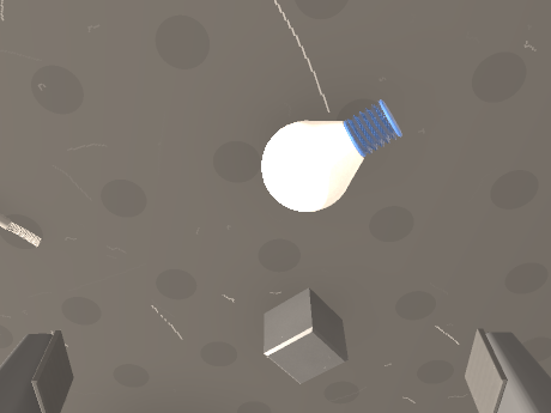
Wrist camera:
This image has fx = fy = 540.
### Tell me if the cube @ (304, 336) is beyond 50 cm from the camera. Yes or no?
no

### Which of the bulb @ (322, 157) and the bolt @ (2, 222) is at the front, depth-wise?
bulb

### how far away is the bolt @ (2, 222) from pixel (116, 129)
Measure in cm. Number only.
7.3

